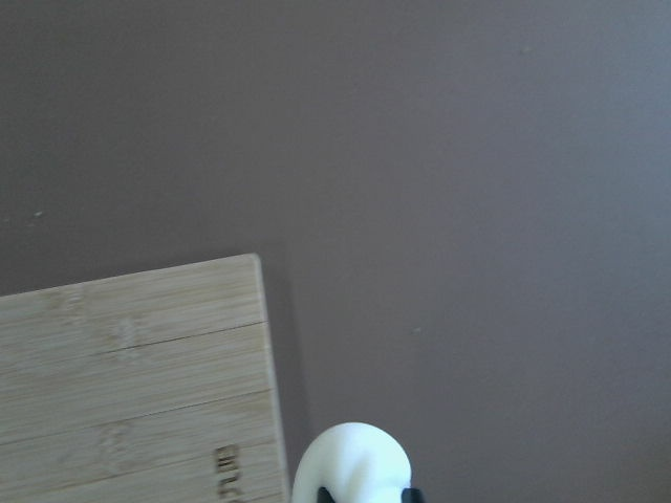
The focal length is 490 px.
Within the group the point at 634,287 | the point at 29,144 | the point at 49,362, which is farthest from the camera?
the point at 634,287

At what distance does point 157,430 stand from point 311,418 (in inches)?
2.79

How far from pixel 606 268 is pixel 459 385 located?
0.11 metres

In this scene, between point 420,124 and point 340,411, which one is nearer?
point 340,411

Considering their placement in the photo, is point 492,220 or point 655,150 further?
point 655,150

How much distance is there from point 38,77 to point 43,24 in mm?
31

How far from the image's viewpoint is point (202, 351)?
0.735 ft

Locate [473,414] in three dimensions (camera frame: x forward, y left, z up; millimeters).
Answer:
(249, -70, -82)

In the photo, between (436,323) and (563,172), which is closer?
(436,323)

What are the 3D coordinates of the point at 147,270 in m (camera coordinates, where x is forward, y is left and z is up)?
(0.244, 0.094, -0.008)

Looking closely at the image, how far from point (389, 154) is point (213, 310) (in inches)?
5.00

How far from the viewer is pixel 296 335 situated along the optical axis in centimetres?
24.6

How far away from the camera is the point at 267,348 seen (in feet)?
0.75

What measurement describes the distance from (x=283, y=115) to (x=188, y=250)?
90 millimetres

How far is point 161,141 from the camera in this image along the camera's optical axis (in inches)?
10.15

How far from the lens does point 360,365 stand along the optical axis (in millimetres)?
247

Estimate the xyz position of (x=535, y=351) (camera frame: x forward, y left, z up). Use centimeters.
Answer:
(25.9, -10.6, -5.2)

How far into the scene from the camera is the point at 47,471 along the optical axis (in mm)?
208

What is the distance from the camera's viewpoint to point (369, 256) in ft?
0.85

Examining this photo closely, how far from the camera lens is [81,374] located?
0.710 ft

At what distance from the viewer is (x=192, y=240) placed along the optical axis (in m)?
0.25

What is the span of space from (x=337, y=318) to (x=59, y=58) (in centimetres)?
20.3

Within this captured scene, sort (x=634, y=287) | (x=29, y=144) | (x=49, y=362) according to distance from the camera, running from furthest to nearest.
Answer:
(x=634, y=287), (x=29, y=144), (x=49, y=362)
